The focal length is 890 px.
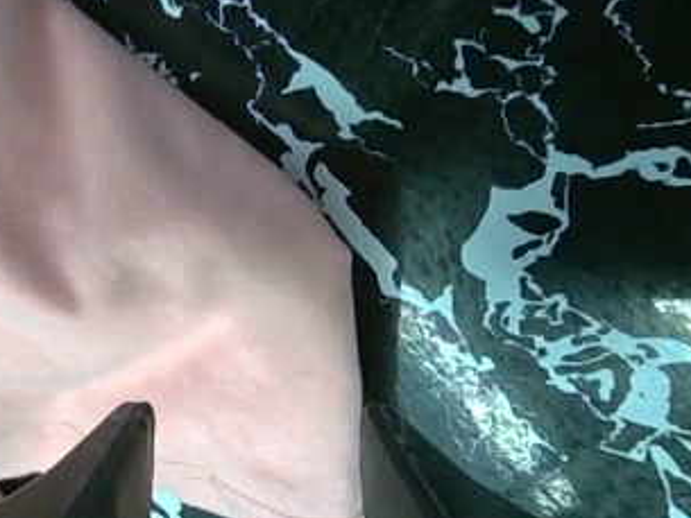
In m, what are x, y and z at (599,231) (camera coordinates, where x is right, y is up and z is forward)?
(0.040, 0.004, 0.146)

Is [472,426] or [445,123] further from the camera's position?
[472,426]

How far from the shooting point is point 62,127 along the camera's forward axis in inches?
6.25

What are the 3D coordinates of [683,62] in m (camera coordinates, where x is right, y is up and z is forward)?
(0.046, 0.027, 0.128)

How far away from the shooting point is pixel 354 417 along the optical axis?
182 mm

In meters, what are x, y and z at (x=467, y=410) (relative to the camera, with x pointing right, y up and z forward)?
(0.024, -0.030, 0.176)

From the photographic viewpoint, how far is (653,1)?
0.126 meters

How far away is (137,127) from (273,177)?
0.086 ft

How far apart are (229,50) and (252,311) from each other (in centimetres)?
4.7

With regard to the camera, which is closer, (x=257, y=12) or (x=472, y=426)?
(x=257, y=12)

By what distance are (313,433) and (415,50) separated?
0.081 metres

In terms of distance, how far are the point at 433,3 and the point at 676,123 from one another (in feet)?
0.131

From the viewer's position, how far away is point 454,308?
166mm

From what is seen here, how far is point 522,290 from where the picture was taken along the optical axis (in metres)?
0.158

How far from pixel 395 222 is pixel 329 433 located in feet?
0.160

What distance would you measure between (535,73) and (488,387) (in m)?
0.062

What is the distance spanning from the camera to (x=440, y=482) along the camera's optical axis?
0.107 meters

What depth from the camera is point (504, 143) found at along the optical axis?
0.146m

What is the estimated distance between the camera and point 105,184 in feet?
0.519

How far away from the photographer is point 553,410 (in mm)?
167
